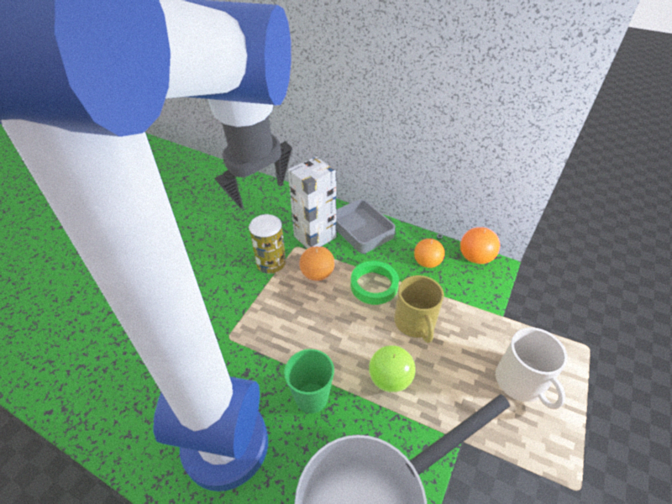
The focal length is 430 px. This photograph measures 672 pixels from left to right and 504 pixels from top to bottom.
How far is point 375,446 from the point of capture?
24.50 inches

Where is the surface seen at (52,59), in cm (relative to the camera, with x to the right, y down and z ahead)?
(-13.4, -9.1, 20.2)

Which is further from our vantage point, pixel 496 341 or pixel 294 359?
pixel 496 341

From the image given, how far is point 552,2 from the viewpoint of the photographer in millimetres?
771

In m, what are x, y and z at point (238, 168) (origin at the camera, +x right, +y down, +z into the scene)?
(-0.134, -0.114, 0.585)

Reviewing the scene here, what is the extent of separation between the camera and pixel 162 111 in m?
1.501

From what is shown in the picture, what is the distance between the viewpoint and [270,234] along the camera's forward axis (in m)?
0.862

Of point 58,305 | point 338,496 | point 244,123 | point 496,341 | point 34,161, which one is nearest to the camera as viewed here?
point 34,161

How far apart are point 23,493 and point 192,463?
982 mm

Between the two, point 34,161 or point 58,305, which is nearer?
point 34,161

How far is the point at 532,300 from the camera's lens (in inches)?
67.80

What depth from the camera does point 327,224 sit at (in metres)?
0.975

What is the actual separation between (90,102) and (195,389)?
348 mm

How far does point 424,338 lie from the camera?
80.1cm

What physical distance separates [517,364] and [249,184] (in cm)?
80.4

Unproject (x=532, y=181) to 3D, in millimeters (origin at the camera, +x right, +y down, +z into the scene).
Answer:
(462, -165, 1009)

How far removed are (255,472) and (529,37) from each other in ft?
3.004

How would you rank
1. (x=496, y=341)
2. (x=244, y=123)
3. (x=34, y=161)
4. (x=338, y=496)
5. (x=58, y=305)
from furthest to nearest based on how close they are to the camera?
(x=58, y=305), (x=496, y=341), (x=338, y=496), (x=244, y=123), (x=34, y=161)

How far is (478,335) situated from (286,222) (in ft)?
1.709

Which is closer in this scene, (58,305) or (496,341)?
(496,341)

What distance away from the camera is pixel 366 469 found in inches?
26.19

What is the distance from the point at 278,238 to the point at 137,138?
0.592 m

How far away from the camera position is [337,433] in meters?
0.707
